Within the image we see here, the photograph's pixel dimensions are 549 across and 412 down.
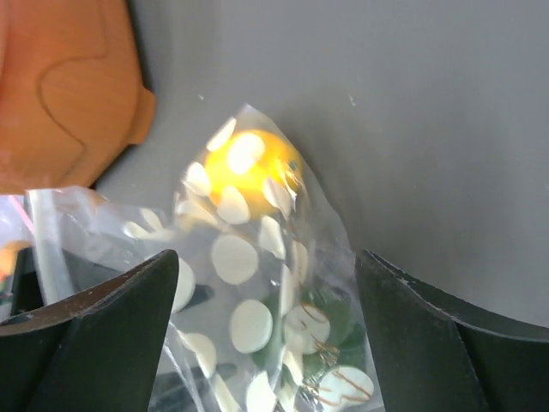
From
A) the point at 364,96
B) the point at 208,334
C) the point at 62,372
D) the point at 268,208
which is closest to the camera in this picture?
the point at 62,372

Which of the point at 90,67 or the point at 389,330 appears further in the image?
the point at 90,67

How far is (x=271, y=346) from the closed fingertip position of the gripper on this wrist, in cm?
6.7

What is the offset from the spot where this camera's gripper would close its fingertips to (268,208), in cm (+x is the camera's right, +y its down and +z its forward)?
(0.0, -2.1, 7.2)

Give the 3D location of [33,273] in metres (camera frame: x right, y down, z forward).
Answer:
(-0.137, 0.037, 0.189)

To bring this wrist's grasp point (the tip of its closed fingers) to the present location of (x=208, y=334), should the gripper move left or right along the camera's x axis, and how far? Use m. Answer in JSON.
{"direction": "left", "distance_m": 0.033}

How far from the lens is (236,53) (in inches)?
13.18

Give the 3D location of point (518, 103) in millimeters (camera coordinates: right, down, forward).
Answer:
(138, -59, 187)

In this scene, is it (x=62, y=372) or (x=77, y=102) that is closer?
(x=62, y=372)

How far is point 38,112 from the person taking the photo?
0.321 meters

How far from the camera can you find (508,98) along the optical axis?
19.1 cm

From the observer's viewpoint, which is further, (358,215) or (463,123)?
(358,215)

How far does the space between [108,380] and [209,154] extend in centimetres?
18.7

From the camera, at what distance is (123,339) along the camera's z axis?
0.093 meters

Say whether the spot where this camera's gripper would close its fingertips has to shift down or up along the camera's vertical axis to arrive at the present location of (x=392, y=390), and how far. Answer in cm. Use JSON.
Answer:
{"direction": "down", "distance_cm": 3.6}

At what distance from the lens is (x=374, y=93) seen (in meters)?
0.241

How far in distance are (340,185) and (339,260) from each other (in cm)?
5.5

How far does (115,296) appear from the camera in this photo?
8.9 centimetres

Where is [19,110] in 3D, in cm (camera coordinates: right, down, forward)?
(-23.8, -9.2, 30.9)

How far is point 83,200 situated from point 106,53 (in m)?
0.241

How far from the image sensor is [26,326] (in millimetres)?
65

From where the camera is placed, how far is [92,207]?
214 mm

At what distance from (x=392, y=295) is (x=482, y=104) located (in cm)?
15.6

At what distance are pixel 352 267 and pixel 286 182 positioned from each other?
0.252ft

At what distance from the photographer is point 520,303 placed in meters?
0.180

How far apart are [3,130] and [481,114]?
0.400 meters

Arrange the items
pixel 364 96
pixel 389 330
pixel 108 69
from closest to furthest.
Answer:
pixel 389 330, pixel 364 96, pixel 108 69
